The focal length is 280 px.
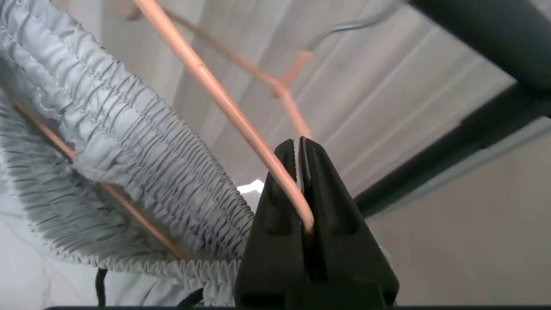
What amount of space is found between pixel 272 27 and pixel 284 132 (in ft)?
1.36

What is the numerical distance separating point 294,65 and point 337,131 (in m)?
0.35

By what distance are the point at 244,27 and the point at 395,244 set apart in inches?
43.36

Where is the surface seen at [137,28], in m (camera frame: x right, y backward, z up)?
(-0.339, -0.685, 0.314)

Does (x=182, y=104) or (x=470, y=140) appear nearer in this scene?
(x=470, y=140)

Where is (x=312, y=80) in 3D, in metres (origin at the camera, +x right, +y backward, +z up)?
(0.123, -0.871, 0.233)

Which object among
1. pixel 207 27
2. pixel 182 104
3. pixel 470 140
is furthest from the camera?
pixel 182 104

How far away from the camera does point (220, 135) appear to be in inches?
39.14

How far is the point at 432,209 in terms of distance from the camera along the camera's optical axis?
45.23 inches

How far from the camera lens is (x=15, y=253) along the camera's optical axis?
31.83 inches

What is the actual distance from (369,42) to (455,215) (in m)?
0.76

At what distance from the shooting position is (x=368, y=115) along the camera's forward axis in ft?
3.27

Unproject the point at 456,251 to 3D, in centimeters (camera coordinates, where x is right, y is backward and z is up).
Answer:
(69.2, -103.7, -36.3)

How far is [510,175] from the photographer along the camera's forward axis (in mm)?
960

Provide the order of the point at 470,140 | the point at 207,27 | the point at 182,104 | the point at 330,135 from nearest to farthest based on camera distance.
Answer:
the point at 470,140 < the point at 207,27 < the point at 182,104 < the point at 330,135

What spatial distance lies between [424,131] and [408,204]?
1.124ft

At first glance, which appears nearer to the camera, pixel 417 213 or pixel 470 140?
pixel 470 140

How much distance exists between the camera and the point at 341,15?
716 millimetres

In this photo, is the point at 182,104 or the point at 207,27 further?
the point at 182,104

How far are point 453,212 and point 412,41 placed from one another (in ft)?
2.29

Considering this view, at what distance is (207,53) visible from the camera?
29.35 inches

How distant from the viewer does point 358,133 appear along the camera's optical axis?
1074 mm

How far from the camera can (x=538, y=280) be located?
2.757 ft
